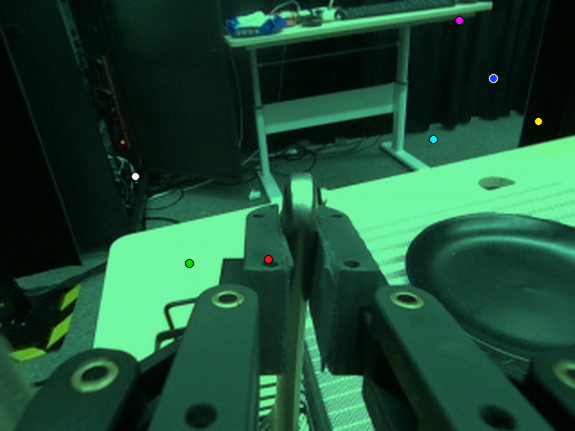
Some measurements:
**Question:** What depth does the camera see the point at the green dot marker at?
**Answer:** 1.6 ft

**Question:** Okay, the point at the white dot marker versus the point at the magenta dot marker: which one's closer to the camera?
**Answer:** the point at the white dot marker

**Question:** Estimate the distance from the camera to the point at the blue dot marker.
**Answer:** 7.9 ft

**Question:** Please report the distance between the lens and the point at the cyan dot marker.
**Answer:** 7.6 ft

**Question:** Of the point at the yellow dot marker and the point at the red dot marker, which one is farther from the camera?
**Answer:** the point at the yellow dot marker

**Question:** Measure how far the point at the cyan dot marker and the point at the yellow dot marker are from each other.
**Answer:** 2.8 ft

